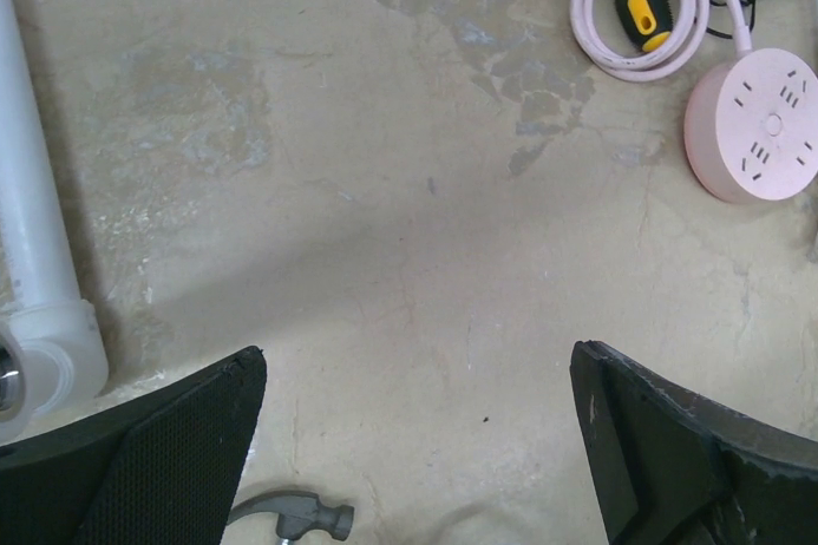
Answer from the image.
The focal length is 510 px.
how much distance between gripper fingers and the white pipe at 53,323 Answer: 7.8 inches
